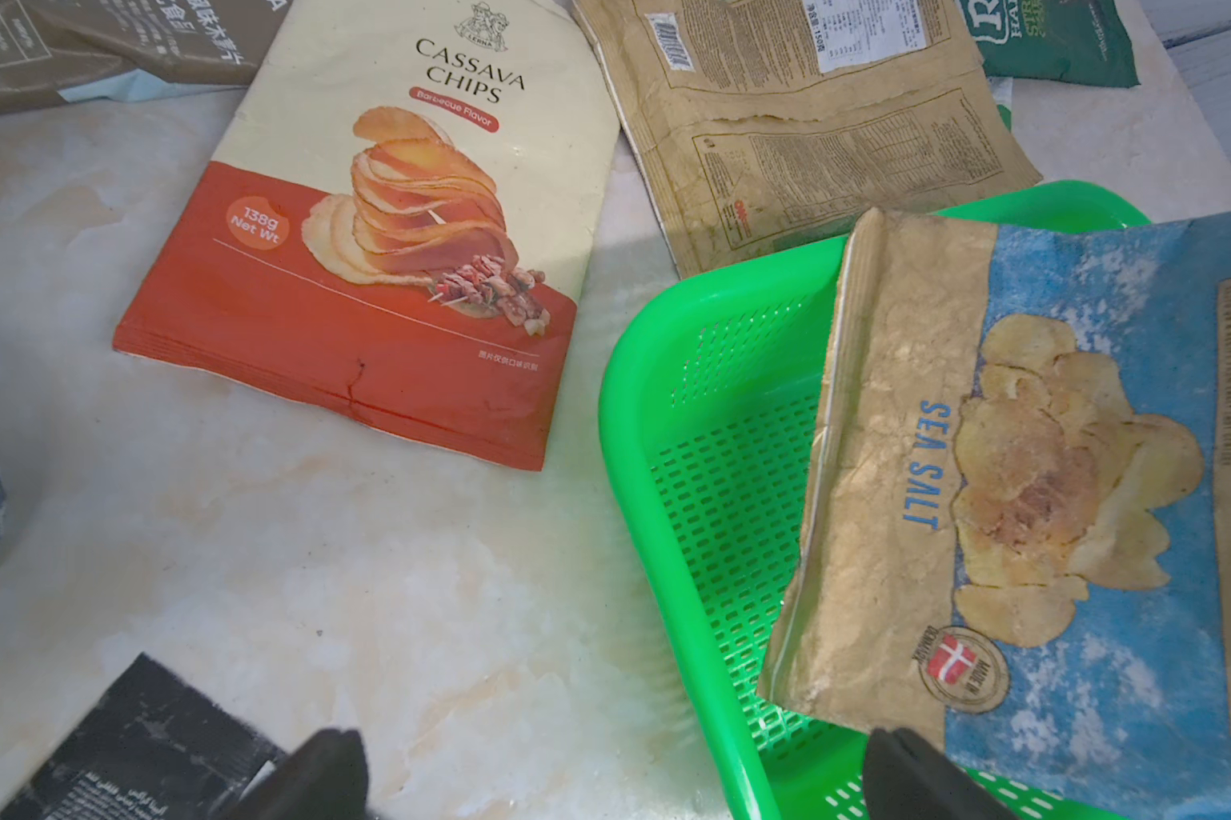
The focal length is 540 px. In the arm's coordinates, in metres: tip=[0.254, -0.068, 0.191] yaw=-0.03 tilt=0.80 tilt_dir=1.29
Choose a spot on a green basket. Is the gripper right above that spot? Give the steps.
Green basket: pixel (622, 430)
Spot straight below the gripper: (508, 660)
Gap right in the picture ~ 0.032 m
Gap up in the picture ~ 0.082 m
Picture right, in the arm's axes = (cos(yaw), sin(yaw)) = (cos(-0.03), sin(-0.03)) = (1.000, -0.030)
Picture up, in the arm's axes = (-sin(yaw), cos(yaw)) = (0.030, 1.000)
Move = gap right * picture right + gap up * picture up = 0.032 * (1.000, -0.030) + 0.082 * (0.030, 1.000) = (0.034, 0.081) m
Goal = tip + move = (0.254, -0.068) + (0.034, 0.081) = (0.288, 0.013) m
Distance to move = sqrt(0.034**2 + 0.081**2) = 0.088 m
Lined up (within 0.02 m)? 0.088 >= 0.02, so no
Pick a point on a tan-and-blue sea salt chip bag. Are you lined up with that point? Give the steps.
Tan-and-blue sea salt chip bag: pixel (1016, 472)
Spot straight below the gripper: (508, 660)
Gap right in the picture ~ 0.191 m
Gap up in the picture ~ 0.071 m
Picture right, in the arm's axes = (cos(yaw), sin(yaw)) = (cos(-0.03), sin(-0.03)) = (1.000, -0.030)
Picture up, in the arm's axes = (-sin(yaw), cos(yaw)) = (0.030, 1.000)
Move = gap right * picture right + gap up * picture up = 0.191 * (1.000, -0.030) + 0.071 * (0.030, 1.000) = (0.193, 0.065) m
Goal = tip + move = (0.254, -0.068) + (0.193, 0.065) = (0.447, -0.003) m
Distance to move = sqrt(0.193**2 + 0.065**2) = 0.204 m
Lined up (within 0.02 m)? 0.204 >= 0.02, so no
